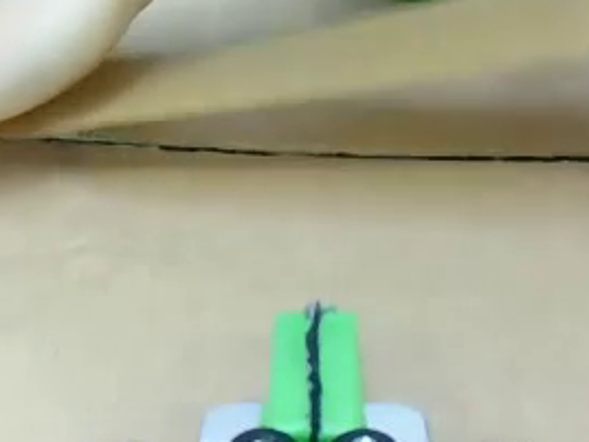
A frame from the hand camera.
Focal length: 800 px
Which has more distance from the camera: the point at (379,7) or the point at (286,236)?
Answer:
The point at (379,7).
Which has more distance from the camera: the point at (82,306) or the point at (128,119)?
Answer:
The point at (128,119).
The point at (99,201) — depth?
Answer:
0.213 m.
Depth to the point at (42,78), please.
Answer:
0.204 m.
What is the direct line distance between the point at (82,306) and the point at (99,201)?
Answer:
0.037 m.
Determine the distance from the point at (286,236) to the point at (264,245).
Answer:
0.006 m.
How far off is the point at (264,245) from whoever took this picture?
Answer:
0.199 m.
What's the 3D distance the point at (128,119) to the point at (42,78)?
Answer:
0.028 m.
